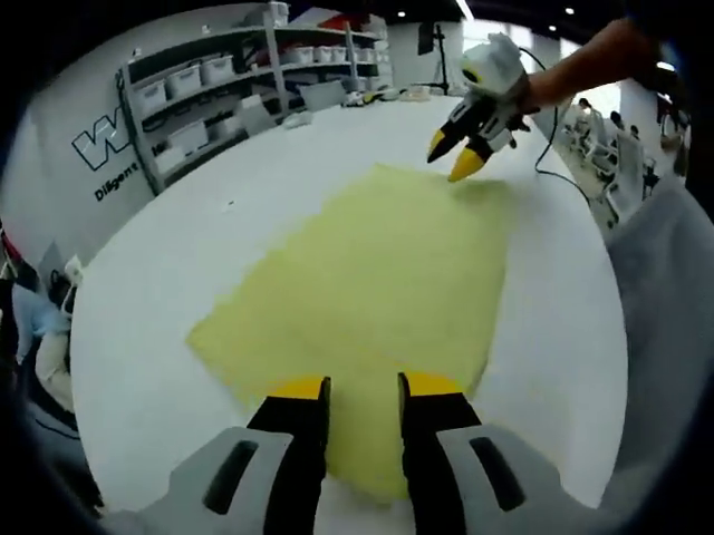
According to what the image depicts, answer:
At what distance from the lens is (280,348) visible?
165 millimetres

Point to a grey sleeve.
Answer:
[669, 280]

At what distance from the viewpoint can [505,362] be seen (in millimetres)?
136

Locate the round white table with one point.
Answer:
(146,290)

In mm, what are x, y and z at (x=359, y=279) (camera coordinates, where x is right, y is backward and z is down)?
(-2, -207, 11)

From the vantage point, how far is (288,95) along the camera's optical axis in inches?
100.14

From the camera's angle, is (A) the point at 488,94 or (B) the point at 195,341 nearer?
(B) the point at 195,341

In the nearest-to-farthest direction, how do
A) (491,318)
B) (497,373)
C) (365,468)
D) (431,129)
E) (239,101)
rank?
(365,468)
(497,373)
(491,318)
(431,129)
(239,101)

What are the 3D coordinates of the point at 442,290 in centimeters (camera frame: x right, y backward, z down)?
(6.7, -18.9, 2.0)

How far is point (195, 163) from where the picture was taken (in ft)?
5.862

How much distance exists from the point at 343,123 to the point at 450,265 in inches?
30.30

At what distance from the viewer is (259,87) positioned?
84.07 inches

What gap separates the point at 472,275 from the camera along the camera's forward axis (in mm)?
196

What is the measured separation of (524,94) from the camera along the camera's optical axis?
0.177m

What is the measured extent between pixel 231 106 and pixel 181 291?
288.0 centimetres

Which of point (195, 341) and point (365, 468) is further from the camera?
point (195, 341)

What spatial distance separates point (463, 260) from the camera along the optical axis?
0.209 metres

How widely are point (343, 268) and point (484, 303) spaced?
129 millimetres

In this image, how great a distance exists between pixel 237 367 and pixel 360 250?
0.156 meters
